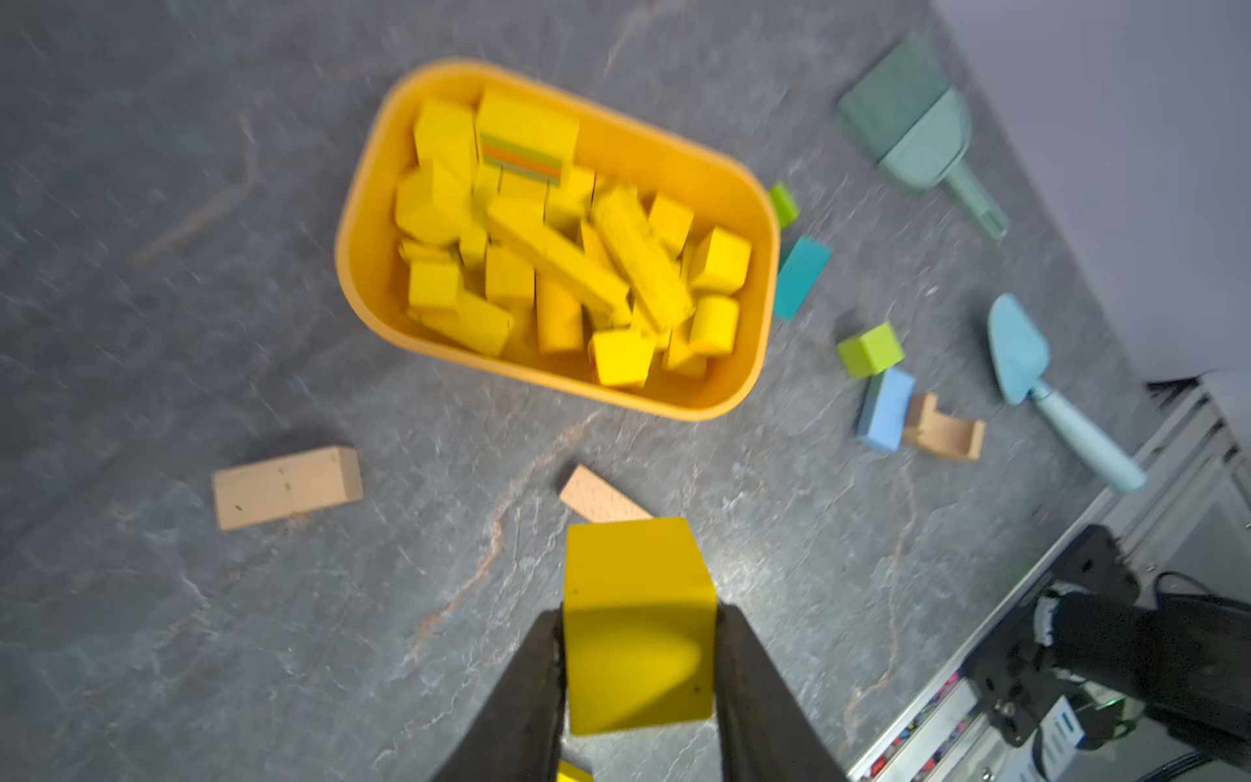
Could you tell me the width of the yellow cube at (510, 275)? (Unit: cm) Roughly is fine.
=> 3 cm
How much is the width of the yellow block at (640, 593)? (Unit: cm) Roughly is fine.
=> 3 cm
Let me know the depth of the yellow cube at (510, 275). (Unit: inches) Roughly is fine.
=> 11 in
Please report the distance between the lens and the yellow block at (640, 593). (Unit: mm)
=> 81 mm
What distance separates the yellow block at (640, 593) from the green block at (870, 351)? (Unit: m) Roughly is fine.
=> 0.32 m
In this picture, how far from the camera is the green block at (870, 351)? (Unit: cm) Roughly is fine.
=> 33 cm
